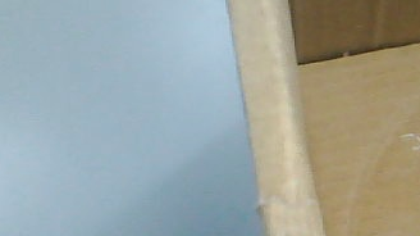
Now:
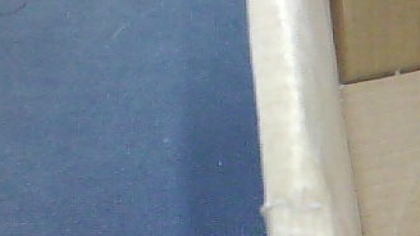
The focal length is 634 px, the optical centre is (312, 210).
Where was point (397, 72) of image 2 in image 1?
[346, 54]
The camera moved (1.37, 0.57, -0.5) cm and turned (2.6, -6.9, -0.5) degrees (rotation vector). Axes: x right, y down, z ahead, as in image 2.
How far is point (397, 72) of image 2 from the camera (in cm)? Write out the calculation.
Match in image 1: (346, 54)
Lens distortion: small
With the camera's turn undone = (346, 54) rotated by (-2.6, 6.9, 0.5) degrees = (424, 83)
Disparity in x = 424 − 397 = 27 px
Pixels from centre = 424 − 312 = 112 px
Depth = (focal length × move right − pixels from centre × move ahead) / disparity = (634 × 1.37 − 112 × (-0.5)) / 27 = (868.58 − (-56)) / 27 = 924.58 / 27 = 34.2 cm
